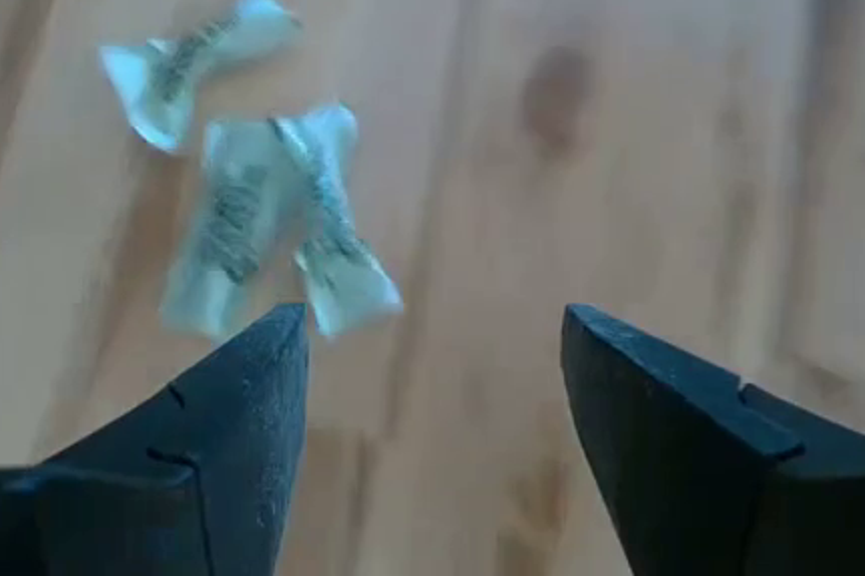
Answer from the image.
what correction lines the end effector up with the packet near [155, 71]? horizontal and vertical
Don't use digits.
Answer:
left by seventy-three millimetres / up by thirty millimetres
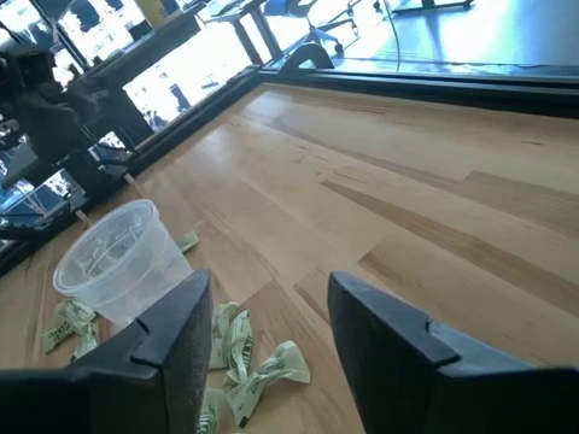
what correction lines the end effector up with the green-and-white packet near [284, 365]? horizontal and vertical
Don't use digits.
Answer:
right by twenty millimetres / down by one hundred fourteen millimetres
